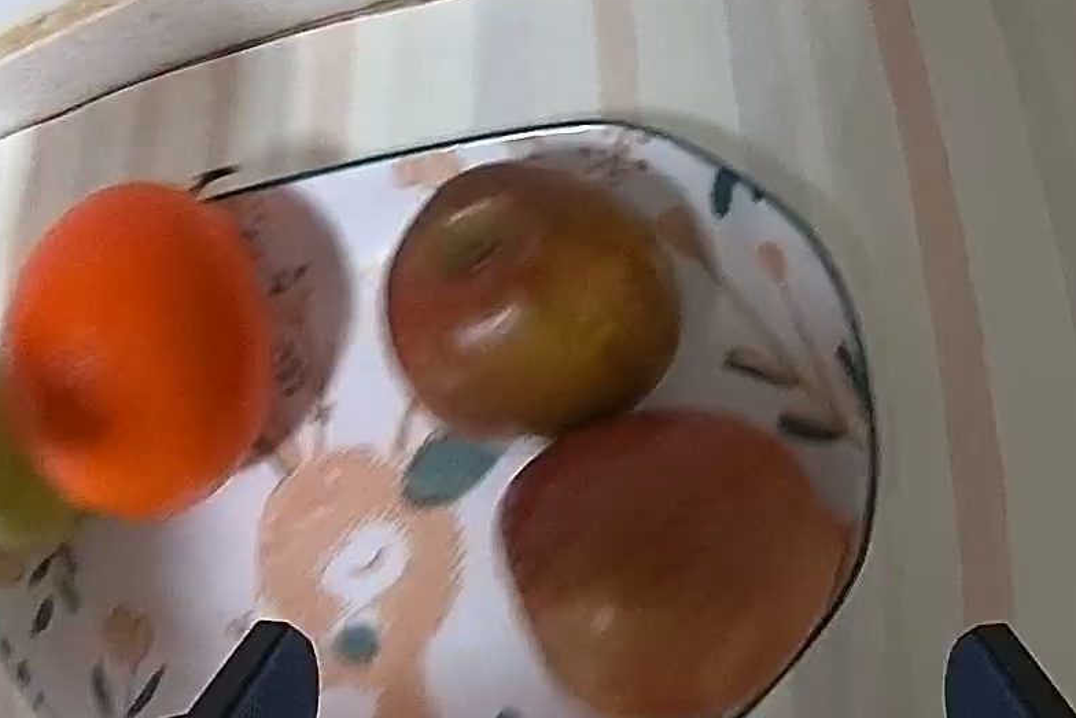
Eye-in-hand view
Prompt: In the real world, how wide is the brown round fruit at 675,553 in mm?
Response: My estimate is 58 mm.

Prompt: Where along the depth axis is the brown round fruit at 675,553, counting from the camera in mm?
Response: I'd estimate 147 mm.

